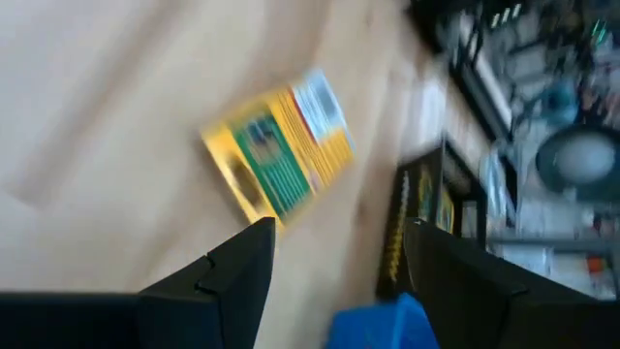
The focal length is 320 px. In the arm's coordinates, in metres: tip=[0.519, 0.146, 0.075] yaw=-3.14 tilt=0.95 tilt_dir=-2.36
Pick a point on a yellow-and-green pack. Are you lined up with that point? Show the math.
Yellow-and-green pack: at (281, 143)
Spot straight below the gripper: (219, 238)
Gap right in the picture ≈ 0.033 m
Gap up in the picture ≈ 0.059 m
Picture right, in the arm's axes = (cos(yaw), sin(yaw)) = (cos(-3.14), sin(-3.14)) = (-1.000, -0.002)
Picture up, in the arm's axes = (-sin(yaw), cos(yaw)) = (0.002, -1.000)
Move = gap right × picture right + gap up × picture up = 0.033 × (-1.000, -0.002) + 0.059 × (0.002, -1.000) = (-0.033, -0.059) m
New position = tip + move = (0.519, 0.146) + (-0.033, -0.059) = (0.486, 0.087) m
Length of the move = √((-0.033)² + (-0.059)²) = 0.068 m
Lined up (within 0.02 m)? 0.068 ≥ 0.02, so no
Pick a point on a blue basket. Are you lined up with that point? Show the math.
Blue basket: at (382, 326)
Spot straight below the gripper: (219, 238)
Gap right in the picture ≈ 0.082 m
Gap up in the picture ≈ -0.048 m
Picture right, in the arm's axes = (cos(yaw), sin(yaw)) = (cos(-3.14), sin(-3.14)) = (-1.000, -0.002)
Picture up, in the arm's axes = (-sin(yaw), cos(yaw)) = (0.002, -1.000)
Move = gap right × picture right + gap up × picture up = 0.082 × (-1.000, -0.002) + (-0.048) × (0.002, -1.000) = (-0.082, 0.048) m
New position = tip + move = (0.519, 0.146) + (-0.082, 0.048) = (0.437, 0.194) m
Length of the move = √((-0.082)² + 0.048²) = 0.095 m
Lined up (within 0.02 m)? 0.095 ≥ 0.02, so no
